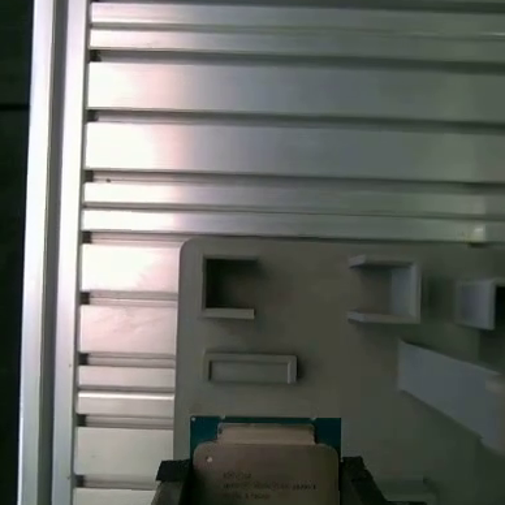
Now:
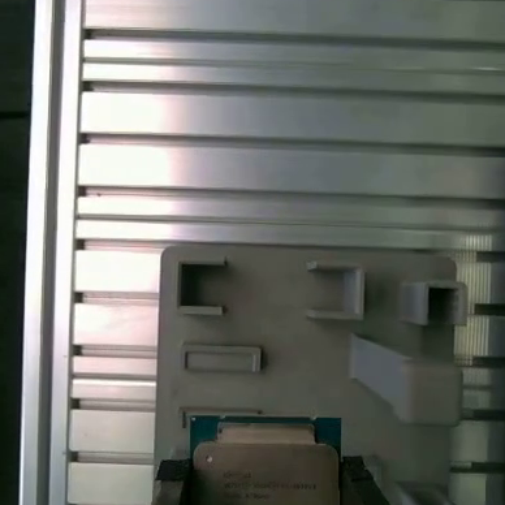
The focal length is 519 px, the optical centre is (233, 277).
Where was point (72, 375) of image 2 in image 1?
[77, 387]
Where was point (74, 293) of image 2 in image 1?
[80, 293]
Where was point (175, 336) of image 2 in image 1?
[196, 342]
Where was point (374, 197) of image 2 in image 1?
[423, 183]
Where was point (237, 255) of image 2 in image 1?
[270, 249]
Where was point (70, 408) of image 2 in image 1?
[76, 424]
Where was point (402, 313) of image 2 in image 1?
[459, 315]
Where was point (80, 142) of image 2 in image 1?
[86, 120]
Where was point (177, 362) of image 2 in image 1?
[199, 372]
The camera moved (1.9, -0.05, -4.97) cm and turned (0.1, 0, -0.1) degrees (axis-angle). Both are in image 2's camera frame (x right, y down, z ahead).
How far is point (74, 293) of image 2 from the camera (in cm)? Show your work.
In image 1: (80, 293)
Lens distortion: small
Corrected for the turn = (80, 293) rotated by (-0.1, 0, 0.1) degrees = (80, 294)
Shift in x = 80 - 74 = 6 px, too small to triangulate
Depth ≈ 39.0 cm
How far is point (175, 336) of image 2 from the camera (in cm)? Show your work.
In image 1: (196, 342)
Lens distortion: small
Corrected for the turn = (196, 342) rotated by (-0.1, 0, 0.1) degrees = (196, 343)
Shift in x = 196 - 175 = 21 px
Pixels from centre = 196 - 233 = -37 px
Depth = (focal length * move right - pixels from centre * move ahead) / shift = (519 * 1.9 - (-37) * (-4.97)) / 21 = (986.1 - 183.89) / 21 = 802.21 / 21 = 38.2 cm
